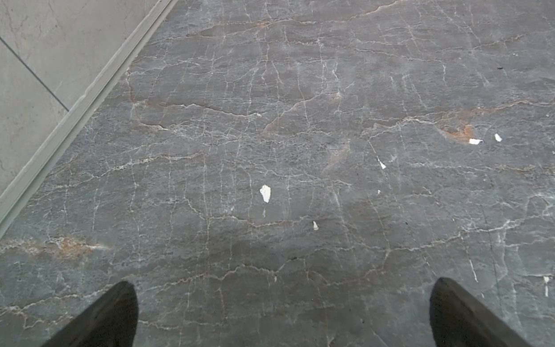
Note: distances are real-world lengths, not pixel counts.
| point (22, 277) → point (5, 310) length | 0.6 inches. |
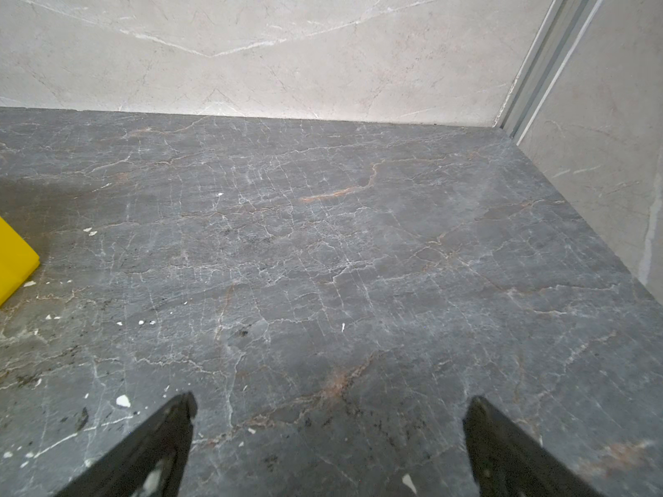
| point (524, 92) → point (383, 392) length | 17.0 inches. |
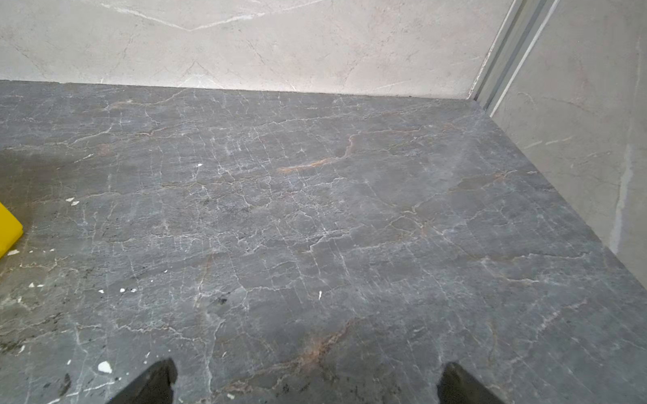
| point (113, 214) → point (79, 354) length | 4.2 inches. |
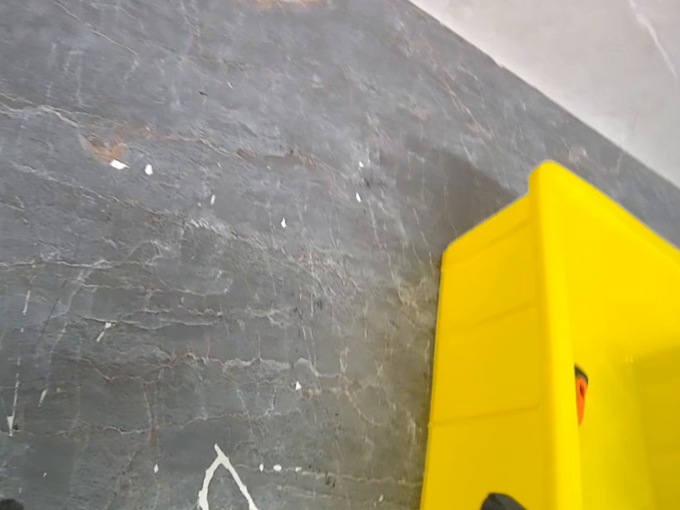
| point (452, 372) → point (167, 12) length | 9.4 inches. |
